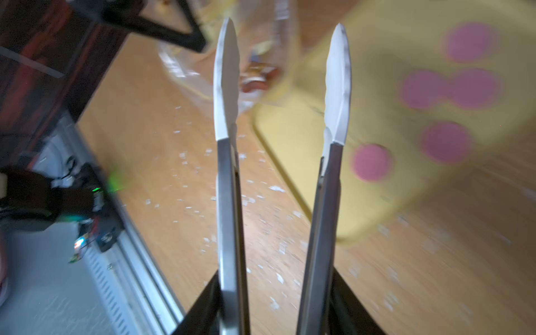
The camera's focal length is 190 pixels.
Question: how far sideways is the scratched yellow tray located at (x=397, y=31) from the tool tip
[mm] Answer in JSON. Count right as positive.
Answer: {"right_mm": 157}

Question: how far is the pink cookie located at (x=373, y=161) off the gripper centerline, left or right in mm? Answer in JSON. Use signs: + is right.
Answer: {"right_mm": 119}

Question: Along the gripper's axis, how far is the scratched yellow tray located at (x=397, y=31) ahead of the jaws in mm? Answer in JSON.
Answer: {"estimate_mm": 222}

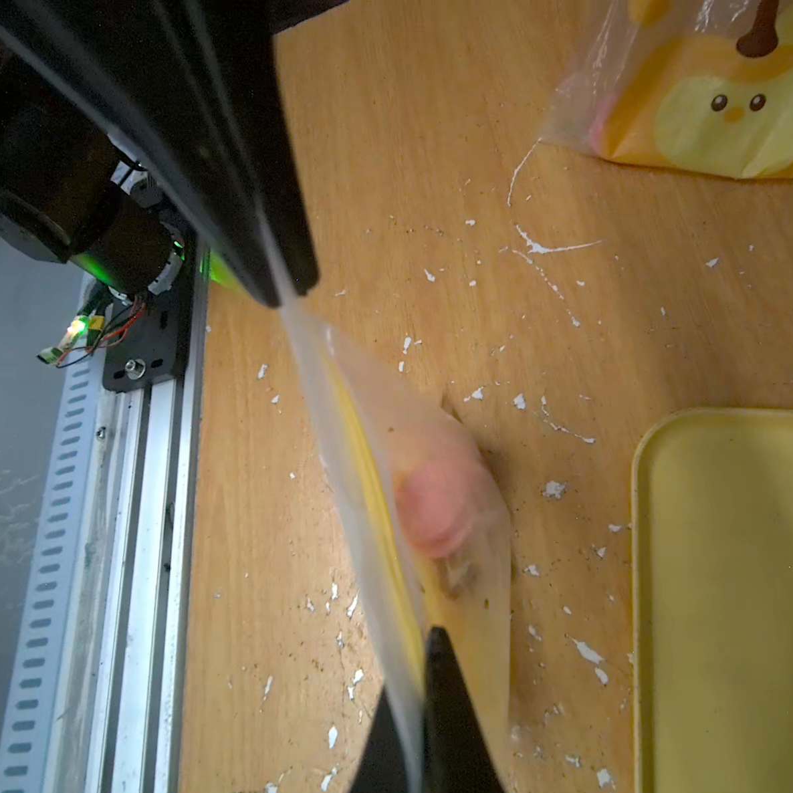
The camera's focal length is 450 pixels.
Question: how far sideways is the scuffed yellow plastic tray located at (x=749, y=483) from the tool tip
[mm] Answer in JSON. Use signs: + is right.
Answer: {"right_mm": 157}

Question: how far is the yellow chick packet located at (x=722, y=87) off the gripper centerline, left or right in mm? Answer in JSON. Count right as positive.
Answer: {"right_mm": 166}

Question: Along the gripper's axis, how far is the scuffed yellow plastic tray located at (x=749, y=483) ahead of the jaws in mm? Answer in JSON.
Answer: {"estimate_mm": 111}

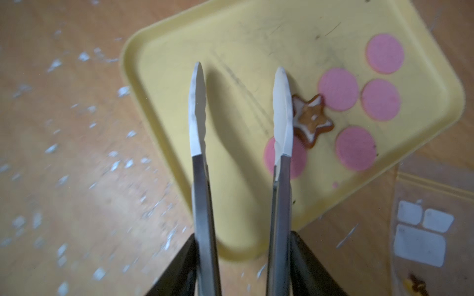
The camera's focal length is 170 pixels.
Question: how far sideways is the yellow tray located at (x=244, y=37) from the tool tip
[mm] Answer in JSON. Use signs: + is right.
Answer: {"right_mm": 3}

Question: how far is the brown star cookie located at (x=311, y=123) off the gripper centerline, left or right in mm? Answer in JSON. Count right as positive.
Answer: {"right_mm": 65}

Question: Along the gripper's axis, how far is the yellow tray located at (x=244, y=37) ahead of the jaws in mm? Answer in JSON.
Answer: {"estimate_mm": 141}

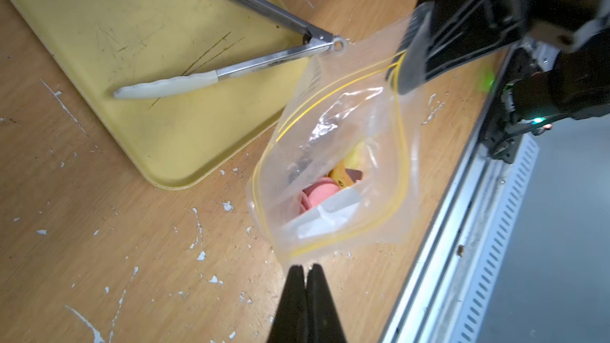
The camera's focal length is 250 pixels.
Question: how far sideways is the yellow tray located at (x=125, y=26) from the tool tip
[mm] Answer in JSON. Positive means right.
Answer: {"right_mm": -178}

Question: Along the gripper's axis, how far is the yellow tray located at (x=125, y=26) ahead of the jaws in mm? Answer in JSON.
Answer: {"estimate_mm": 209}

